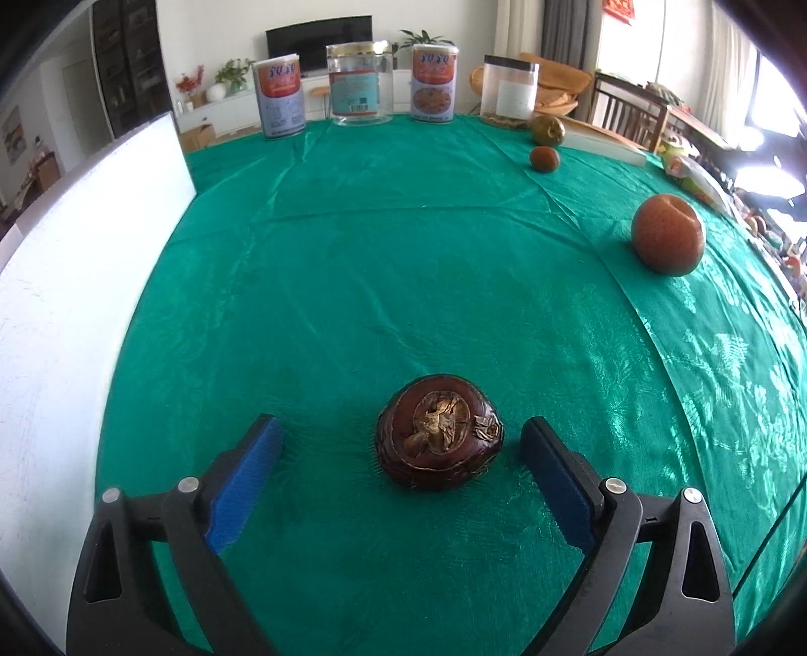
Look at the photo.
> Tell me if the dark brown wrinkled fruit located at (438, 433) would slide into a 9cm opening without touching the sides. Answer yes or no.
yes
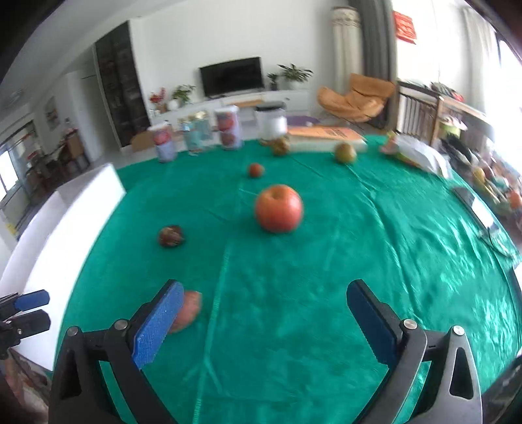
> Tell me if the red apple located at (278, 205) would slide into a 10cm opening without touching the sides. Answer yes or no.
yes
